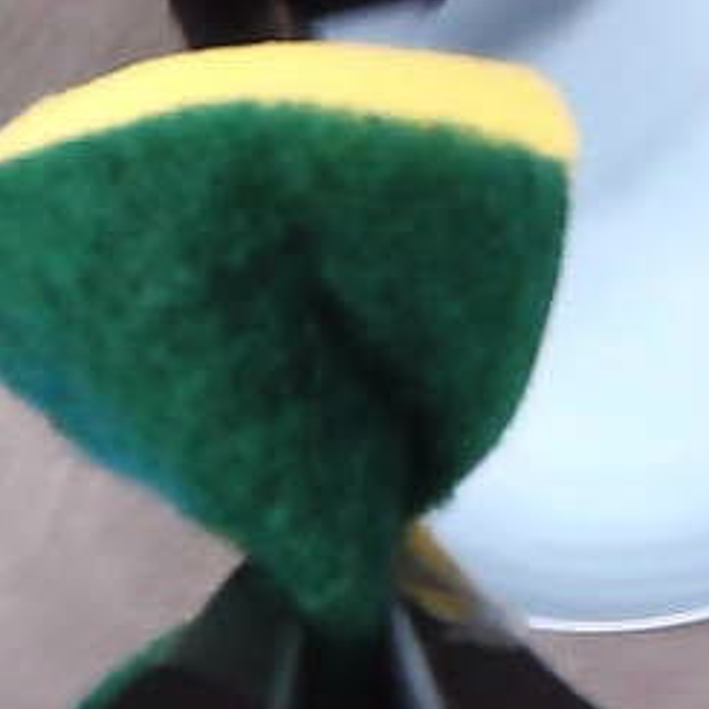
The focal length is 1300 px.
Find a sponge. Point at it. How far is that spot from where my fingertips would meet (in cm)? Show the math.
Where the fingertips would meet: at (343, 549), depth ≈ 13.4 cm
Sponge: at (259, 264), depth ≈ 9.2 cm
Forward = object depth - fingertip depth = 9.2 - 13.4 = -4.2 cm
Right of the fingertips ≈ -0.6 cm
Down from the fingertips ≈ -2.8 cm
Straight-line distance = sqrt(forward^2 + right^2 + down^2) = sqrt((-4.2)^2 + (-0.6)^2 + (-2.8)^2) = 5.1 cm
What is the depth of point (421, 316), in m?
0.098
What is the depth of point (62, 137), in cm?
9.1
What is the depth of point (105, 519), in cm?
36.9
